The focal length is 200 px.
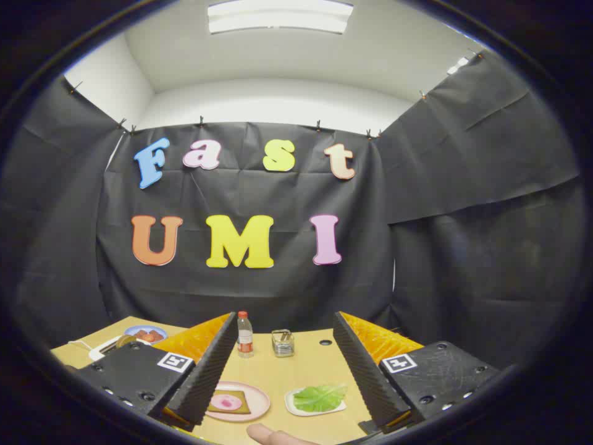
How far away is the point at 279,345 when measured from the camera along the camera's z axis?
1.934 ft

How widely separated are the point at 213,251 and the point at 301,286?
1.684 ft

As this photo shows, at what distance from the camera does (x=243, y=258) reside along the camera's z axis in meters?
0.999

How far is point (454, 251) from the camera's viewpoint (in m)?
0.660

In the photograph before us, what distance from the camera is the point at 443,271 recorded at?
0.704 metres

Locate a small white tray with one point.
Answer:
(340, 407)

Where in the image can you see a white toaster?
(106,347)

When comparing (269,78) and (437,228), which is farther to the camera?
(269,78)

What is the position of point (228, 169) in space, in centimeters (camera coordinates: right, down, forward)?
(-40.1, -36.3, 108.9)

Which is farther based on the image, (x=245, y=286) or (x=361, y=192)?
(x=361, y=192)

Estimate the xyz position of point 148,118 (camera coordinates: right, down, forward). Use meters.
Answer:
(-1.298, -1.069, 1.125)

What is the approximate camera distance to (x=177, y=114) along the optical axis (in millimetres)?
1155

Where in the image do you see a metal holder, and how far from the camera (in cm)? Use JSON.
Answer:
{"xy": [282, 343], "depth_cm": 59.7}

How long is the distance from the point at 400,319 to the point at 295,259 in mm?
746

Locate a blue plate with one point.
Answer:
(144,334)

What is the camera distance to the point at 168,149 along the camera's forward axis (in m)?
1.032

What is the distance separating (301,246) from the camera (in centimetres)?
106.7

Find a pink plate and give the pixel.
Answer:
(257, 402)

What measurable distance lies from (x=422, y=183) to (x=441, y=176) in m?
0.138

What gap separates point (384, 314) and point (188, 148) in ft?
5.640

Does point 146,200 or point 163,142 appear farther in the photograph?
point 163,142

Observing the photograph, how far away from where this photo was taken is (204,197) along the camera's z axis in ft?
3.357

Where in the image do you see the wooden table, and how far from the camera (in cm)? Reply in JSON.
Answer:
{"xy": [288, 371], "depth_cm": 48.3}
